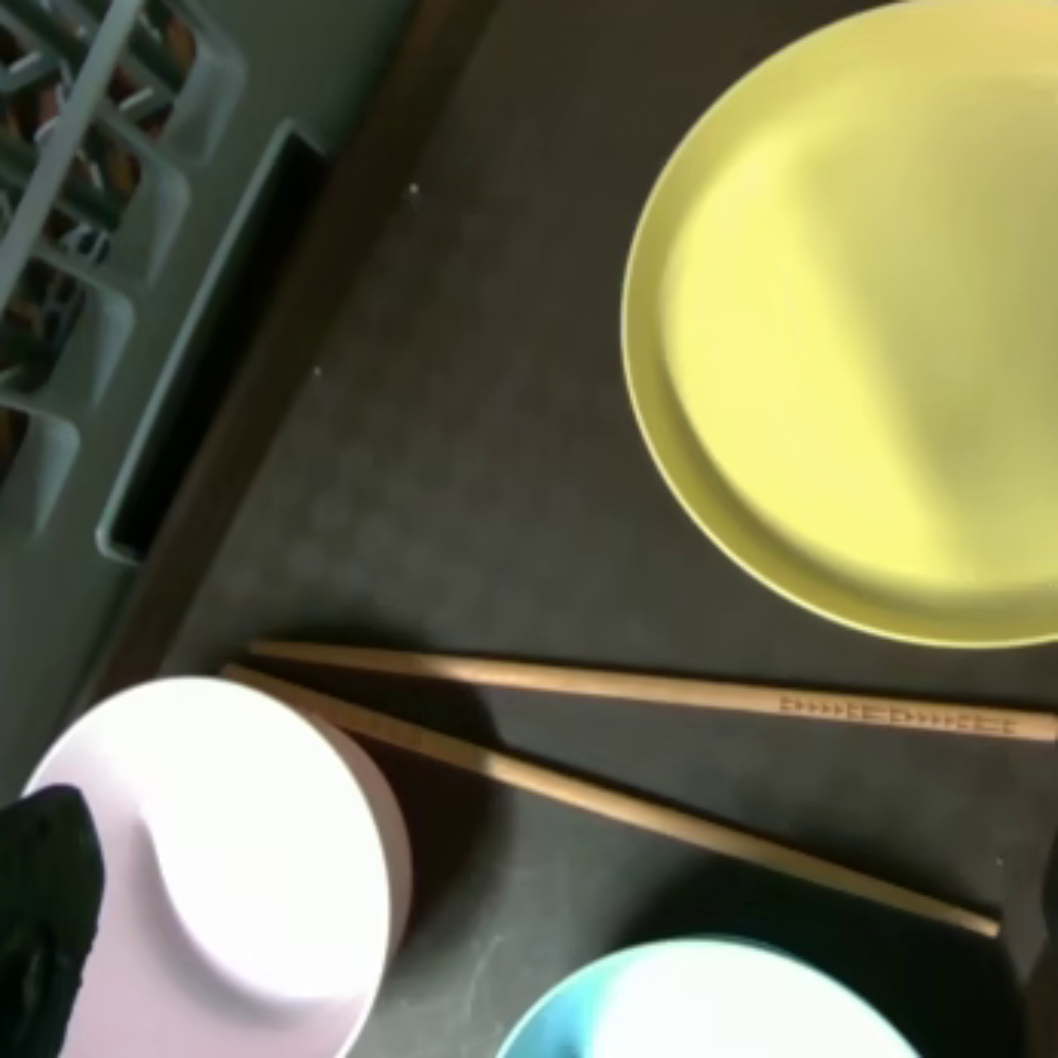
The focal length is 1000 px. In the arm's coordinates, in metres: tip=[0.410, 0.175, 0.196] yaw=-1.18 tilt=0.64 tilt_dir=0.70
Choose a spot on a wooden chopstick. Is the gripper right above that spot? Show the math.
Wooden chopstick: pixel (674, 821)
Spot straight below the gripper: (715, 754)
Error right in the image ≈ -0.012 m
Error up in the image ≈ -0.019 m
Image right, in the arm's axes = (cos(yaw), sin(yaw)) = (cos(-1.18), sin(-1.18)) = (0.381, -0.925)
Image up, in the arm's axes = (-sin(yaw), cos(yaw)) = (0.925, 0.381)
Move = error right · image right + error up · image up = -0.012 · (0.381, -0.925) + (-0.019) · (0.925, 0.381) = (-0.022, 0.004) m
New position = tip + move = (0.410, 0.175) + (-0.022, 0.004) = (0.388, 0.179) m
Distance to move = √((-0.022)² + 0.004²) = 0.022 m
Lined up (within 0.02 m)? 0.022 ≥ 0.02, so no
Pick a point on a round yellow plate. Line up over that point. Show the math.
Round yellow plate: pixel (986, 276)
Spot straight below the gripper: (715, 754)
Error right in the image ≈ 0.081 m
Error up in the image ≈ 0.138 m
Image right, in the arm's axes = (cos(yaw), sin(yaw)) = (cos(-1.18), sin(-1.18)) = (0.381, -0.925)
Image up, in the arm's axes = (-sin(yaw), cos(yaw)) = (0.925, 0.381)
Move = error right · image right + error up · image up = 0.081 · (0.381, -0.925) + 0.138 · (0.925, 0.381) = (0.159, -0.022) m
New position = tip + move = (0.410, 0.175) + (0.159, -0.022) = (0.569, 0.153) m
Distance to move = √(0.159² + (-0.022)²) = 0.161 m
Already lined up (within 0.02 m)? 0.161 ≥ 0.02, so no
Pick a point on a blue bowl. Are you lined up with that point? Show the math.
Blue bowl: pixel (713, 1004)
Spot straight below the gripper: (715, 754)
Error right in the image ≈ -0.001 m
Error up in the image ≈ -0.066 m
Image right, in the arm's axes = (cos(yaw), sin(yaw)) = (cos(-1.18), sin(-1.18)) = (0.381, -0.925)
Image up, in the arm's axes = (-sin(yaw), cos(yaw)) = (0.925, 0.381)
Move = error right · image right + error up · image up = -0.001 · (0.381, -0.925) + (-0.066) · (0.925, 0.381) = (-0.061, -0.024) m
New position = tip + move = (0.410, 0.175) + (-0.061, -0.024) = (0.349, 0.151) m
Distance to move = √((-0.061)² + (-0.024)²) = 0.066 m
Lined up (within 0.02 m)? 0.066 ≥ 0.02, so no
